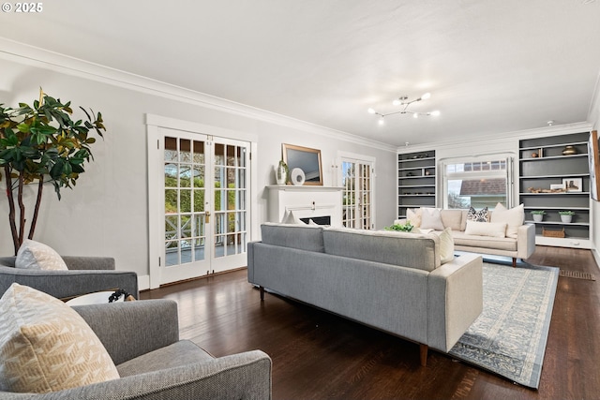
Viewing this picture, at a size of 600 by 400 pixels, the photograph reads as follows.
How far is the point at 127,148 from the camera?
11.4 feet

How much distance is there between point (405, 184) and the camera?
8547 millimetres

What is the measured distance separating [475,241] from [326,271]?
3.58m

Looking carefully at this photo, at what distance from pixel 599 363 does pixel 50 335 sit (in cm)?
292

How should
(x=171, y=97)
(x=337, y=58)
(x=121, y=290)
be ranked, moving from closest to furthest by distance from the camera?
(x=121, y=290) < (x=337, y=58) < (x=171, y=97)

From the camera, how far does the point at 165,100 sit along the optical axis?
3781 millimetres

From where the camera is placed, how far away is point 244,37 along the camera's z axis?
2.61 meters

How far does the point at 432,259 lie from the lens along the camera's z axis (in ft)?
6.54

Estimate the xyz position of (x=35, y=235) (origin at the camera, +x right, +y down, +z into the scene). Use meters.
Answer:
(-2.58, 0.35, 2.89)

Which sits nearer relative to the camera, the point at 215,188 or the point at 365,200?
the point at 215,188

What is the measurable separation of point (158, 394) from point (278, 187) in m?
4.24

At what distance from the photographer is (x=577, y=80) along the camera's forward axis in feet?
11.7

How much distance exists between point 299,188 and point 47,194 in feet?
11.2

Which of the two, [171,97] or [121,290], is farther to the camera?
[171,97]

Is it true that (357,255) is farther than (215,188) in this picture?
No

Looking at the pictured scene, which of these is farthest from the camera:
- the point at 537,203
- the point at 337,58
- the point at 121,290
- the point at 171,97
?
the point at 537,203

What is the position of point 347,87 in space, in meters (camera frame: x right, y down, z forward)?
(0.61, -1.44, 3.80)

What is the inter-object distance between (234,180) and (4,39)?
2.78 metres

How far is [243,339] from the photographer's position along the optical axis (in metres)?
2.33

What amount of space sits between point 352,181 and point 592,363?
5241mm

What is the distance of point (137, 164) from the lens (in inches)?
139

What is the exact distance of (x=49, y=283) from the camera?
168cm

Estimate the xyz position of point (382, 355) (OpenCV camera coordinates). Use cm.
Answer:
(58, 109, 208)
